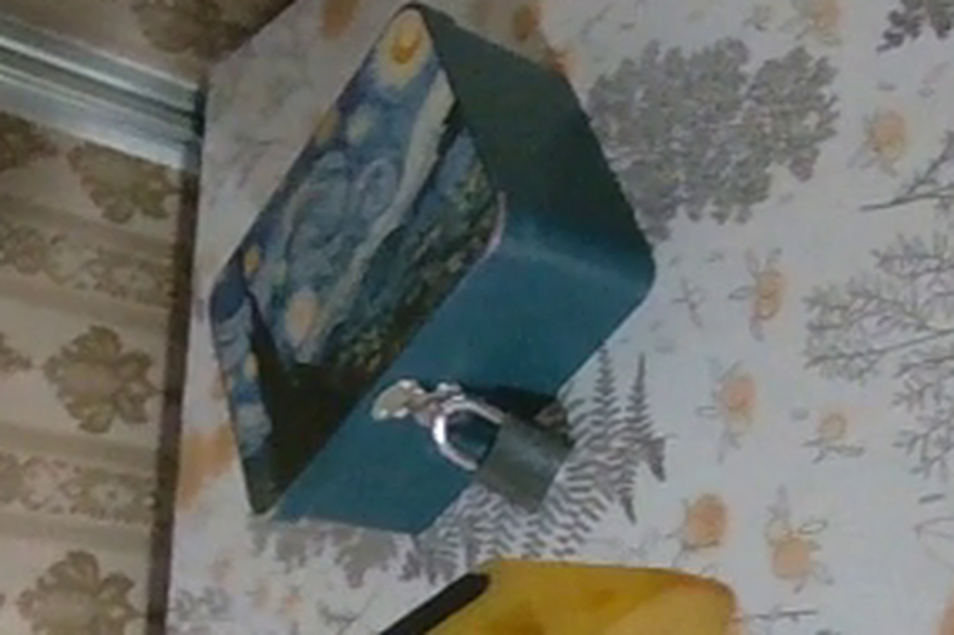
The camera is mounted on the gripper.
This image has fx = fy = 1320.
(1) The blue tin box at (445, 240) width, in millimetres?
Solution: 202 millimetres
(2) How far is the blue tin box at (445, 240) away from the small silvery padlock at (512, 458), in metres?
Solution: 0.086 metres
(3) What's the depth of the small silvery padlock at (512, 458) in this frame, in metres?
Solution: 0.484 metres
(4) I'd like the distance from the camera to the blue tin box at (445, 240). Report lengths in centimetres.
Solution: 44.6 centimetres
